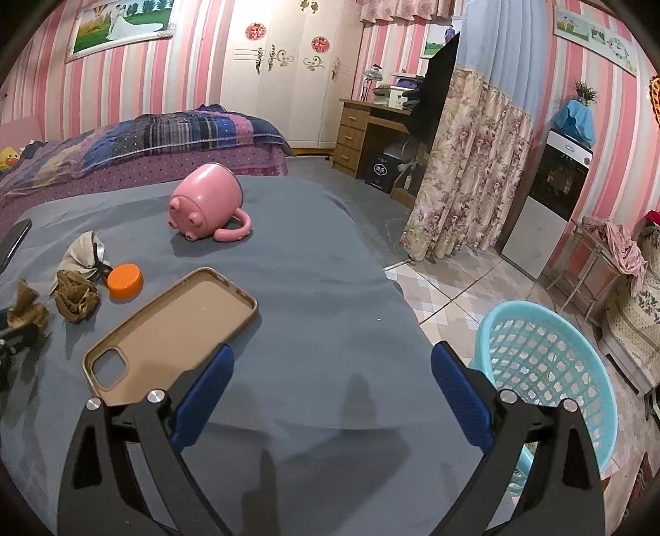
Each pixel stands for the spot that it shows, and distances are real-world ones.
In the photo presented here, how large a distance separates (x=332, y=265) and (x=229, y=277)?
0.339ft

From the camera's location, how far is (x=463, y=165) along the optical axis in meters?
0.91

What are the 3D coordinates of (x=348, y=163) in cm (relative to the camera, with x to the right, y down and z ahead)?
(16.5, -102.4, 226.6)

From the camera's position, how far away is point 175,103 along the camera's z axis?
1.97m

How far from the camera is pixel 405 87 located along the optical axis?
5.908 ft

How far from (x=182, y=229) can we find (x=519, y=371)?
0.51 meters

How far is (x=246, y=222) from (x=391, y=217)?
1.49 meters

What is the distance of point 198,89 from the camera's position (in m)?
2.03

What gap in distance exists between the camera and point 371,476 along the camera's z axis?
11.1 cm

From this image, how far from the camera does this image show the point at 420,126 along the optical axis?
1406mm

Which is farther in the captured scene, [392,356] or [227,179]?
[227,179]

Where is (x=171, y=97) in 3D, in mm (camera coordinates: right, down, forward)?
(-1765, -1912, 1900)

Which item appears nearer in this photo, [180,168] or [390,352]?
[390,352]

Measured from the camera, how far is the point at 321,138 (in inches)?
107.29

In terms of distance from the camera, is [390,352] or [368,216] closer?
[390,352]

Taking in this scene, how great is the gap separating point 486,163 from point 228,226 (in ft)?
3.92

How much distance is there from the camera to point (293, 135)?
2.53 m

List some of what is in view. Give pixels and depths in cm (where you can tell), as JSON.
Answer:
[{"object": "orange lid", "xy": [125, 280], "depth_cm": 17.9}, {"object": "tan phone case", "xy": [173, 330], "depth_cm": 16.4}, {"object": "light blue plastic basket", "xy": [549, 371]}]
